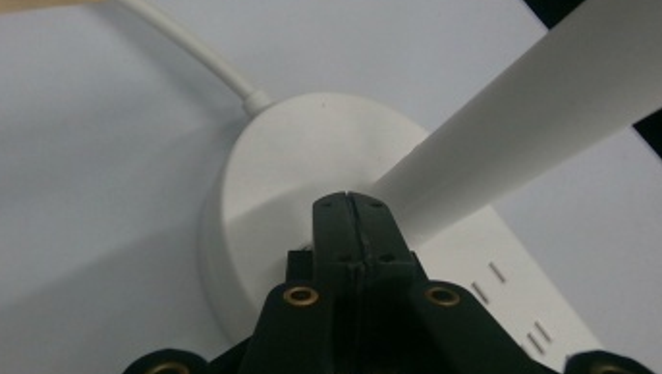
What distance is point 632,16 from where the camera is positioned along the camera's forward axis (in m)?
0.064

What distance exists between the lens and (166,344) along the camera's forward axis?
0.112m

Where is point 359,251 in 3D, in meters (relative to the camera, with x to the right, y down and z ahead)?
(0.005, 0.012, 0.078)

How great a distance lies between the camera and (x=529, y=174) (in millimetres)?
89

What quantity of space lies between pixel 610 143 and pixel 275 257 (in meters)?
0.288

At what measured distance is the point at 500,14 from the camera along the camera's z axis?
31.5cm

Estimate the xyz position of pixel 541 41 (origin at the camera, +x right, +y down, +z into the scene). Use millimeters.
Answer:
(38, -26, 79)

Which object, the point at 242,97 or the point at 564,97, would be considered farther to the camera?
the point at 242,97

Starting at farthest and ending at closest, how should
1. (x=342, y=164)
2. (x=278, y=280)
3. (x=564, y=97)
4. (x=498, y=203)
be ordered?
(x=498, y=203) > (x=342, y=164) > (x=278, y=280) > (x=564, y=97)

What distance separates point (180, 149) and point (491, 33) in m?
0.240

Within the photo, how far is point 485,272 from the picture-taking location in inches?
5.54

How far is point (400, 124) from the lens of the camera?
0.155m

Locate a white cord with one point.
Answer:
(178,37)

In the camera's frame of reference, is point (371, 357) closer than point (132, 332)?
Yes

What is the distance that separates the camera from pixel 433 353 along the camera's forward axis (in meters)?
0.060

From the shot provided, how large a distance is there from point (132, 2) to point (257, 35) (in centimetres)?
5.6

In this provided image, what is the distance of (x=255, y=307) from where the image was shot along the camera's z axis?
0.096m

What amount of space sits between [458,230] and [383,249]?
7.4 cm
